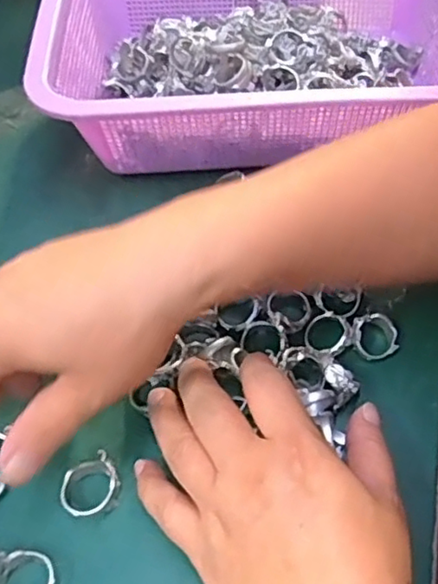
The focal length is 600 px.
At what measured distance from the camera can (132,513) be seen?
28.9cm

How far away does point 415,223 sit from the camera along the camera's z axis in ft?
0.85

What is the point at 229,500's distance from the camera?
238mm

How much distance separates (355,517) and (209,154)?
24.4 centimetres

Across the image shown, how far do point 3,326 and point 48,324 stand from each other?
1.7 cm

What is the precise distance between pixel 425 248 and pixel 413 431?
0.319 feet

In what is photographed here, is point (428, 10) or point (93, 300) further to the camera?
point (428, 10)

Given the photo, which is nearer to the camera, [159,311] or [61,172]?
[159,311]

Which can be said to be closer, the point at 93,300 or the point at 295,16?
the point at 93,300

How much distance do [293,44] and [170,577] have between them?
316 mm

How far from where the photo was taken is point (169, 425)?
27.5 centimetres

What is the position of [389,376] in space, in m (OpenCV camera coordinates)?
(0.093, 0.046, 0.320)

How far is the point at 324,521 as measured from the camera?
0.22m

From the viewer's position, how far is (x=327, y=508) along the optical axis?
0.740ft

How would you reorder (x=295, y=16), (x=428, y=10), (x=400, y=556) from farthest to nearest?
(x=428, y=10)
(x=295, y=16)
(x=400, y=556)

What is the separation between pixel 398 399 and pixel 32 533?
18.6 cm

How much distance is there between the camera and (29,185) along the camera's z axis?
414mm

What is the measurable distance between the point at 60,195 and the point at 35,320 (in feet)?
0.63

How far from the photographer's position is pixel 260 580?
8.78 inches

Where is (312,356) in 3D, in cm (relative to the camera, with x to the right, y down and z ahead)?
(5.1, 3.4, 32.0)

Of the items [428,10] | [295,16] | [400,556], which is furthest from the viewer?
[428,10]

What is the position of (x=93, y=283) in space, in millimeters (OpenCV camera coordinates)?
(-46, -4, 233)

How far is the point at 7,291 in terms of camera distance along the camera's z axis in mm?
244
